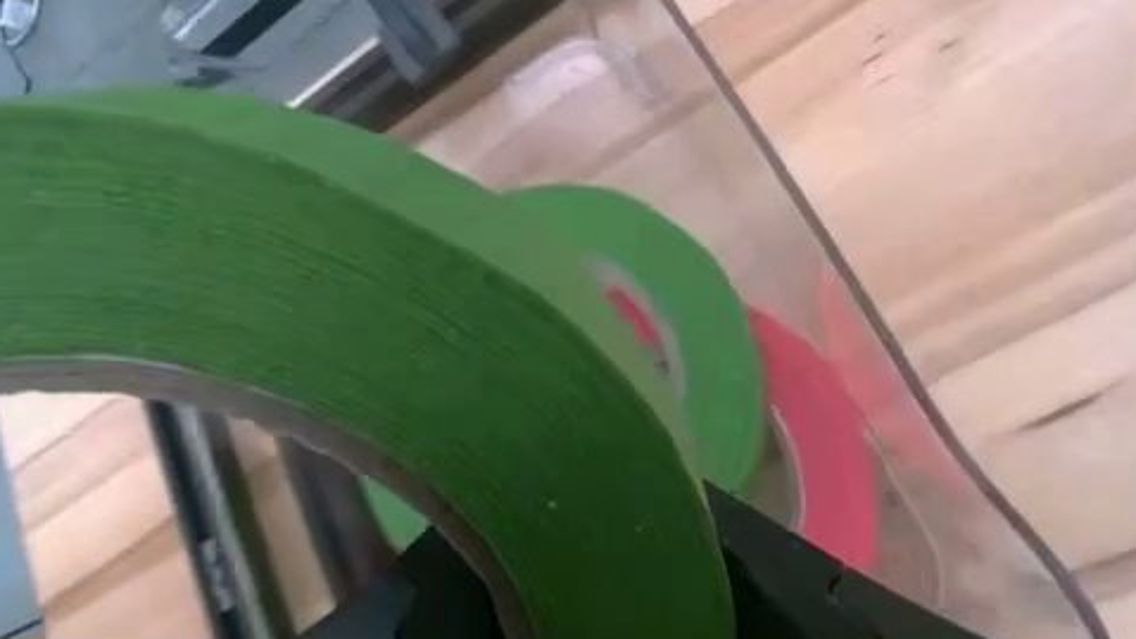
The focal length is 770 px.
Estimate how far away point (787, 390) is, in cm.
21.4
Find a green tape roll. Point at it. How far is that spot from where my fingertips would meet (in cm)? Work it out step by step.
Where the fingertips would meet: at (598, 512), depth ≈ 11.0 cm
Green tape roll: at (597, 229), depth ≈ 21.7 cm
Ahead = object depth - fingertip depth = 21.7 - 11.0 = 10.7 cm
Right of the fingertips ≈ 1.0 cm
Down from the fingertips ≈ -6.1 cm
Straight-line distance = √(ahead² + right² + down²) = √(10.7² + 1.0² + (-6.1)²) = 12.4 cm
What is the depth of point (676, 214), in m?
0.255
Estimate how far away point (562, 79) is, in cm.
27.8
